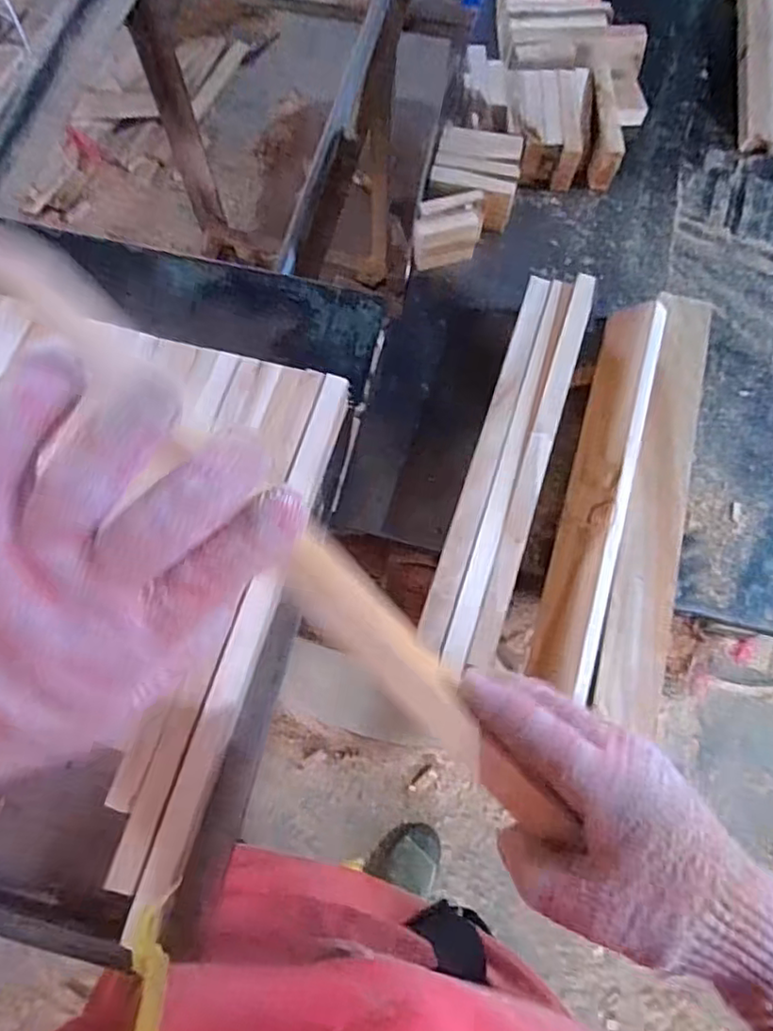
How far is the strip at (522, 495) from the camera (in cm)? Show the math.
Opposite edges: (587, 276), (480, 665)
Actual size ≈ 33.6 cm
Apparent size = sqrt((587 - 480)^2 + (665 - 276)^2) = 403 px
Focal length ≈ 620 px
Distance from the camera = focal length * actual size / apparent size = 620 * 33.6 / 403 = 51.7 cm
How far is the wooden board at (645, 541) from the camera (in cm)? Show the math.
Opposite edges: (695, 299), (622, 725)
Actual size ≈ 36.0 cm
Apparent size = sqrt((695 - 622)^2 + (725 - 299)^2) = 432 px
Distance from the camera = focal length * actual size / apparent size = 620 * 36.0 / 432 = 51.7 cm
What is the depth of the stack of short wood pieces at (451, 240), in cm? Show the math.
Opposite edges: (412, 239), (479, 239)
Actual size ≈ 6.6 cm
Apparent size = 479 - 412 = 67 px
Distance from the camera = focal length * actual size / apparent size = 620 * 6.6 / 67 = 61.1 cm
